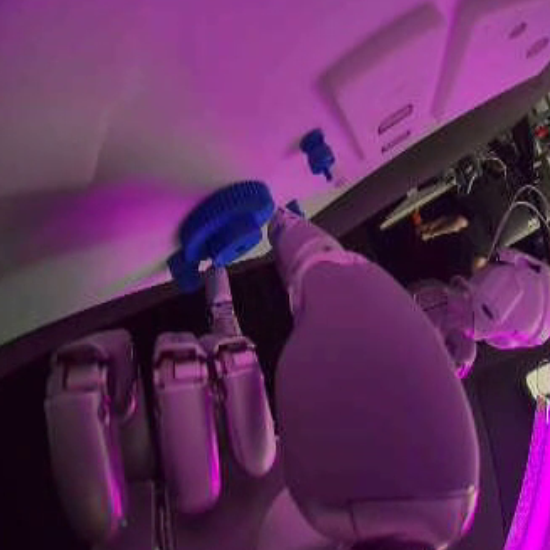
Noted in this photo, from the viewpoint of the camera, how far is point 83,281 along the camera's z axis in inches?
3.88

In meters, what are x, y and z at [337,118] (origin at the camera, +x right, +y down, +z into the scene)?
(0.030, -0.063, 0.103)

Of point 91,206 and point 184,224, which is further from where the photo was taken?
point 184,224

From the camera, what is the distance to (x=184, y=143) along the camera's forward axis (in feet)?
0.239

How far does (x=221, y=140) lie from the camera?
8.2 cm

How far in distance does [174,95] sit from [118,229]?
0.059 m

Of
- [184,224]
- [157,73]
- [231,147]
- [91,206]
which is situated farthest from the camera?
[184,224]

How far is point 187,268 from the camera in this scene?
0.484ft

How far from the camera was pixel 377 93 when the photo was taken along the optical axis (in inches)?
3.38

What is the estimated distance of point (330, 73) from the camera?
0.238 ft

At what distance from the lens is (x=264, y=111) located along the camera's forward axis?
8.0 centimetres

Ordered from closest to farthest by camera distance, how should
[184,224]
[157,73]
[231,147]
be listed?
[157,73] < [231,147] < [184,224]

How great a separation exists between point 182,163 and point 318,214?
222 mm

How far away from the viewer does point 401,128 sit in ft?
0.419

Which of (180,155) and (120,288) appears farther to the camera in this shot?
(120,288)

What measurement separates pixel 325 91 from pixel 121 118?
7.3 centimetres

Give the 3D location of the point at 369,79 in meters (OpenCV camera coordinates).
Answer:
(0.037, -0.064, 0.077)

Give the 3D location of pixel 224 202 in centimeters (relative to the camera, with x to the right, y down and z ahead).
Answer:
(-2.6, -3.1, 11.6)

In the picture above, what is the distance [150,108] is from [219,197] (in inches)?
2.52

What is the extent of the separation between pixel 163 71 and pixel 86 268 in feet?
0.295

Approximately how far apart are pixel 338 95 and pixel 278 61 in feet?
0.106

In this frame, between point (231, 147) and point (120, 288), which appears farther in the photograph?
point (120, 288)

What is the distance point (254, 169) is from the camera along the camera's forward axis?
114mm
